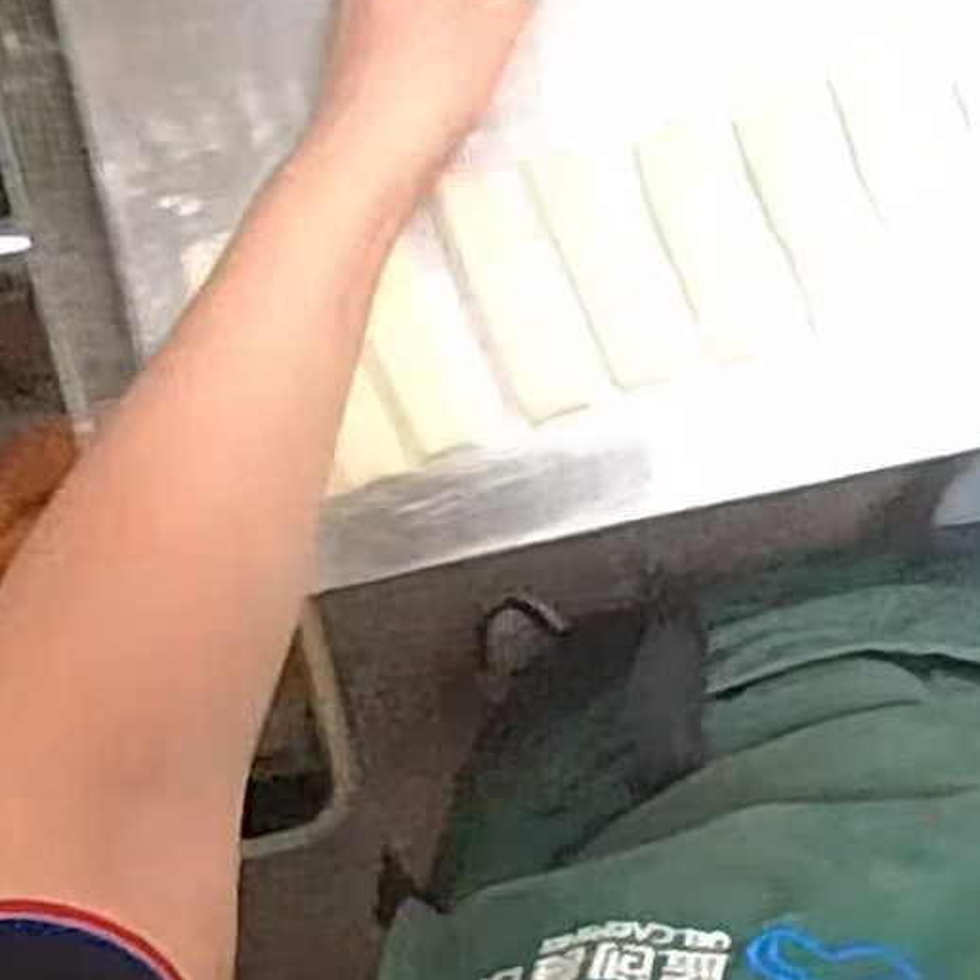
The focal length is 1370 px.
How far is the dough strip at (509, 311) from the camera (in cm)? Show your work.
Endpoints: (469, 169), (567, 416)
True size: about 10.4 cm
Size in pixels = sqrt((567 - 469)^2 + (416 - 169)^2) = 266 px
Depth = focal length * true size / size in pixels = 1370 * 10.4 / 266 = 53.6 cm
